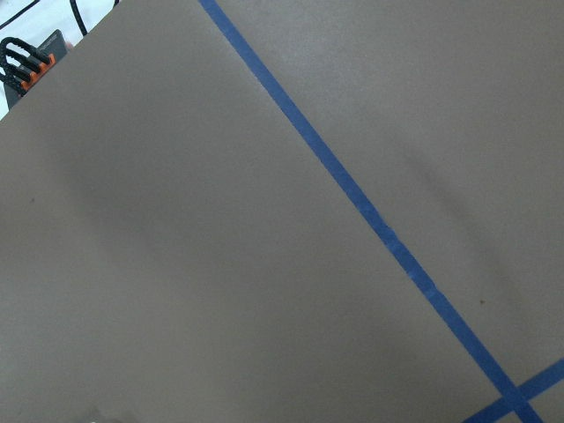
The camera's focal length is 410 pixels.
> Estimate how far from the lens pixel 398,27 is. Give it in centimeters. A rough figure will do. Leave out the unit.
28
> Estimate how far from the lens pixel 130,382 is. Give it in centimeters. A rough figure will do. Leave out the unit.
31
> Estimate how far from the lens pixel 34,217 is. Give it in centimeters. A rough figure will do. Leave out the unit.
34
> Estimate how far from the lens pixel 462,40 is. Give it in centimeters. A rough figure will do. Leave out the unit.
27
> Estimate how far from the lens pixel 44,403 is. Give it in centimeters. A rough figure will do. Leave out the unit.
33
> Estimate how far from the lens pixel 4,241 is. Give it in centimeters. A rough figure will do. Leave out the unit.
35
